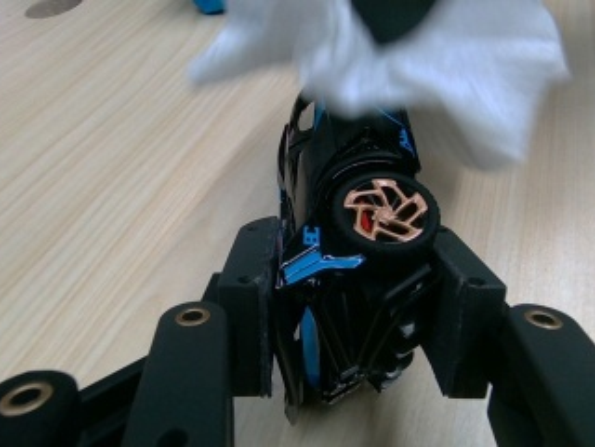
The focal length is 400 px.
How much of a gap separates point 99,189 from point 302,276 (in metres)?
0.15

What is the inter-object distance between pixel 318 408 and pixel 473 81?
0.10 m

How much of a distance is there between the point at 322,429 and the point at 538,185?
5.02 inches

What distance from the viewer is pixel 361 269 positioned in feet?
0.25

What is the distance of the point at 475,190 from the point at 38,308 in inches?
7.08

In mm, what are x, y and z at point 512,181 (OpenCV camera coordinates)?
(90, -18, 166)

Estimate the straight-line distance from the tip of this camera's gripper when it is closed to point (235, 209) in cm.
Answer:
7.5

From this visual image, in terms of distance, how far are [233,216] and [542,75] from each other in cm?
12.0

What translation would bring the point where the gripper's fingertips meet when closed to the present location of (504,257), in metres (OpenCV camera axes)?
(0.062, 0.006, 0.032)

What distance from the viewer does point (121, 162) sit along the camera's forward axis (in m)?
0.20

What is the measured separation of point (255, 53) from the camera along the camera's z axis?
10.4cm

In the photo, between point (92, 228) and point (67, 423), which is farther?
point (92, 228)

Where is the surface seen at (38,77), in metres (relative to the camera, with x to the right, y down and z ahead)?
(-0.176, -0.099, 0.274)

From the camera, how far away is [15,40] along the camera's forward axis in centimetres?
31.6

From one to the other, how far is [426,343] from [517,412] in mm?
21

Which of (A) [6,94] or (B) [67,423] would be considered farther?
(A) [6,94]

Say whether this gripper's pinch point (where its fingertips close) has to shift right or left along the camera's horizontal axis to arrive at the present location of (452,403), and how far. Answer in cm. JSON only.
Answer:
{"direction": "right", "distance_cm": 3.3}

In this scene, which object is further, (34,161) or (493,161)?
(34,161)

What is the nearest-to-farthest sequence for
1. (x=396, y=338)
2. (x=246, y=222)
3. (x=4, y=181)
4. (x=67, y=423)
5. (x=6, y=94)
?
1. (x=67, y=423)
2. (x=396, y=338)
3. (x=246, y=222)
4. (x=4, y=181)
5. (x=6, y=94)

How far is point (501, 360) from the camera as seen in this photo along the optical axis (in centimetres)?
6.8

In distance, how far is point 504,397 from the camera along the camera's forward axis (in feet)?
0.22

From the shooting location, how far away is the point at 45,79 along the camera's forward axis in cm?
27.0

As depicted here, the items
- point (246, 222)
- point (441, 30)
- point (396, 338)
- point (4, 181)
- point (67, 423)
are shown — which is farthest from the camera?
point (4, 181)

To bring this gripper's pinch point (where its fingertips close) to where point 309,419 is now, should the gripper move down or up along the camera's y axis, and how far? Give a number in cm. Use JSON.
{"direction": "down", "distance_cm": 5.2}

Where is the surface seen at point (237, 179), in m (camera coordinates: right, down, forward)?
(-0.028, -0.020, 0.187)

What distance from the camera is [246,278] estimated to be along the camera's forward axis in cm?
7.3

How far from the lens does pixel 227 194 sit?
0.18m
